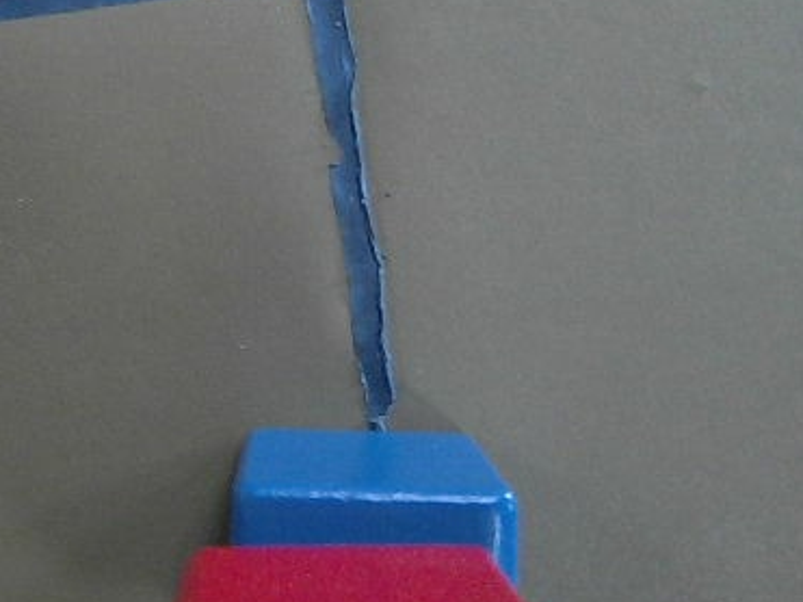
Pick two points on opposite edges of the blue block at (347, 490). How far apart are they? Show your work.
Actual span ≈ 5.1 cm
Opposite edges: (236, 475), (519, 513)
Apparent span = √((519 - 236)² + (513 - 475)²) = 286 px
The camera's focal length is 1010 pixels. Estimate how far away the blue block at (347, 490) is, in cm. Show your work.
Depth = focal length · actual span / apparent span = 1010 · 5.1 / 286 = 18.0 cm
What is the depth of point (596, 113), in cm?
22.6
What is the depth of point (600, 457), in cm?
22.3
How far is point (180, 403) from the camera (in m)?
0.22
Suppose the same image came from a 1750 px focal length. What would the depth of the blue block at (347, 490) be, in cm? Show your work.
Depth = focal length · actual span / apparent span = 1750 · 5.1 / 286 = 31.2 cm
